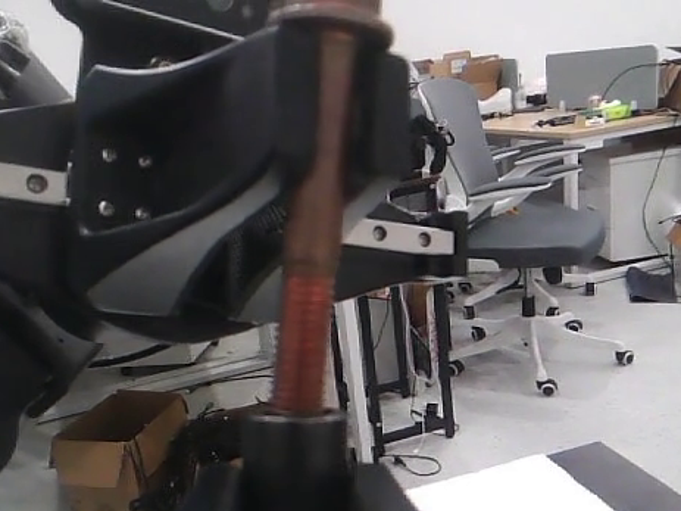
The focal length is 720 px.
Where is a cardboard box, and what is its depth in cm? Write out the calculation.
Pixel: (109, 455)
Opposite edges: (69, 501), (175, 394)
Size in the image = sqrt((175 - 69)**2 + (501 - 394)**2) = 151 px
Physical size ~ 45.2 cm
Distance = focal length * physical size / size in the image = 720 * 45.2 / 151 = 215.5 cm
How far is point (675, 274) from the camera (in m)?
3.351
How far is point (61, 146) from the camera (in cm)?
18.6
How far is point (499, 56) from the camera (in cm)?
416.0
